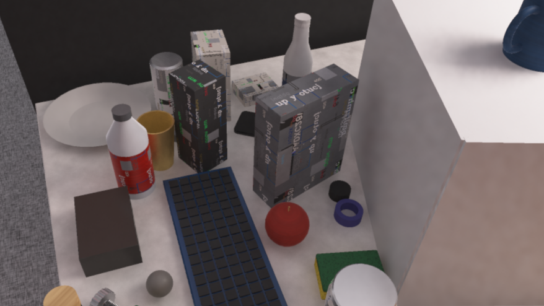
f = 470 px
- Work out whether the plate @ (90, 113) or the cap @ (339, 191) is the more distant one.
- The farther one is the plate.
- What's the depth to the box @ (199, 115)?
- About 79.9 cm.
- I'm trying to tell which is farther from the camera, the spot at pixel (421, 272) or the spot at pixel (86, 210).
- The spot at pixel (86, 210) is the farther one.
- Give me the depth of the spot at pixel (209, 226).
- Somewhere near 78.6 cm.
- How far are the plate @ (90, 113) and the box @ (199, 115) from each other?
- It's about 33.8 cm.
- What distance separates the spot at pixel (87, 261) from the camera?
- That's 70.0 cm.
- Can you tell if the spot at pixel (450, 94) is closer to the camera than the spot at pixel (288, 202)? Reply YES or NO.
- YES
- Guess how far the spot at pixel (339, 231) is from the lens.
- Around 81.3 cm.
